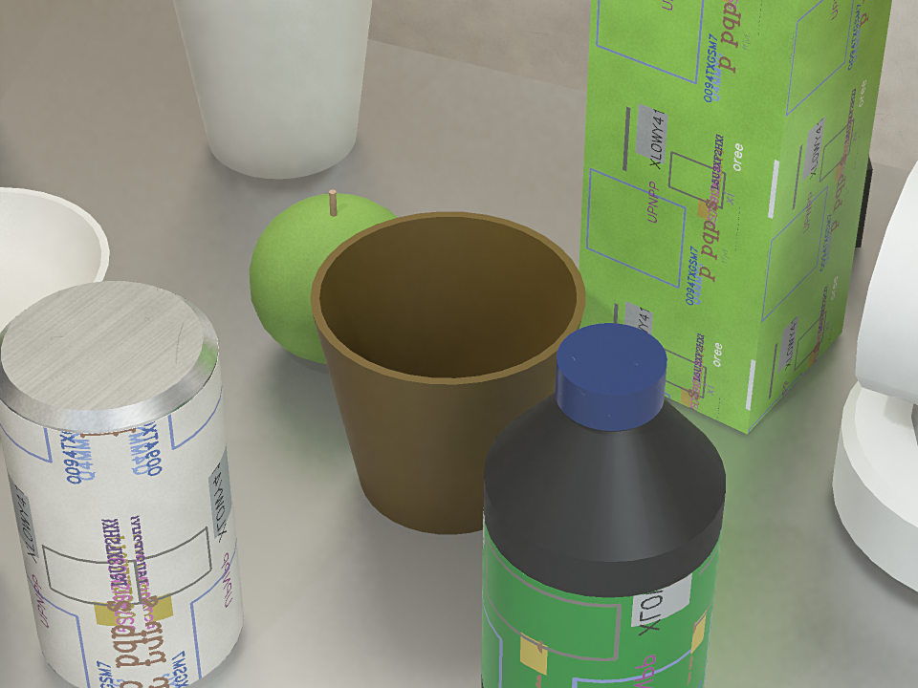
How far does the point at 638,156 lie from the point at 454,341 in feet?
0.309

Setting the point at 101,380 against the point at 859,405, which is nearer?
the point at 101,380

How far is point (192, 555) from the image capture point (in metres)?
0.641

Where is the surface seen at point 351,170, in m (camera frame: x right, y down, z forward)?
(-0.045, -0.072, 0.892)

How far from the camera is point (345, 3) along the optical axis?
83.7 centimetres

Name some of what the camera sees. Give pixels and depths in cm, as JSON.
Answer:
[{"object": "can", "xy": [121, 484], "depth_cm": 61.0}]

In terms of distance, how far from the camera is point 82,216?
830mm

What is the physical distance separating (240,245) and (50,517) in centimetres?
24.9

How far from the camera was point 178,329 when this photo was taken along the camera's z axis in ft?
2.043

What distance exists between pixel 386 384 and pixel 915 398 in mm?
169

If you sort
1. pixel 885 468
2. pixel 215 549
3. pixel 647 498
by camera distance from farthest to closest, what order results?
pixel 885 468 → pixel 215 549 → pixel 647 498

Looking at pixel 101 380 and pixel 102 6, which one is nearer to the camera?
pixel 101 380

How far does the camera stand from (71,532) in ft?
2.044

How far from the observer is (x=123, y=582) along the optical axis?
0.635 m

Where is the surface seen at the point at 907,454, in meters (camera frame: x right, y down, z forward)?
(0.148, 0.037, 0.709)

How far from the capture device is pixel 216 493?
63.9cm

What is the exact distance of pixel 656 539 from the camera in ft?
1.917

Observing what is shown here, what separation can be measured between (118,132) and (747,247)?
31.6cm
